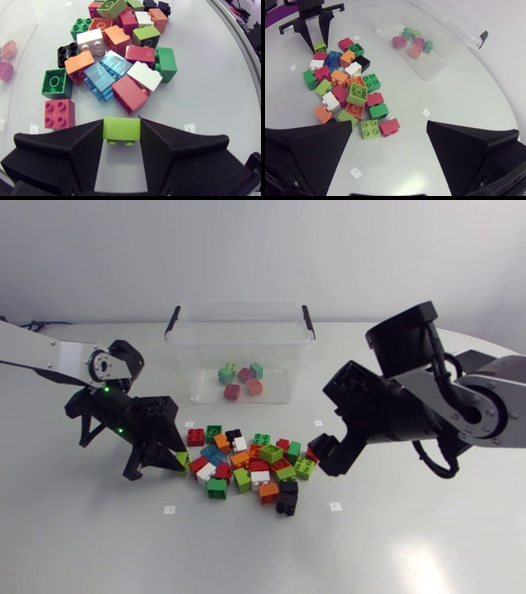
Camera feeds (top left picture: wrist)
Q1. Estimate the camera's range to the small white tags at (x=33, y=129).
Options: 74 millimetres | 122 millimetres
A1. 122 millimetres

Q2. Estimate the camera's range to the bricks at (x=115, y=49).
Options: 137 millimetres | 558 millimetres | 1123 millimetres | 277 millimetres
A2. 137 millimetres

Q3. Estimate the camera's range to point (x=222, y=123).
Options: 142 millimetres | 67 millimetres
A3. 142 millimetres

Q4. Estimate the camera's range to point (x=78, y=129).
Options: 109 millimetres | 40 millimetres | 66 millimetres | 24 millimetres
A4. 66 millimetres

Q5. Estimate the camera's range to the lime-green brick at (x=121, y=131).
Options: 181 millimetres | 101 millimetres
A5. 101 millimetres

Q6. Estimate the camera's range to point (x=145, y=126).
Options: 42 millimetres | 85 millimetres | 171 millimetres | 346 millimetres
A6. 85 millimetres

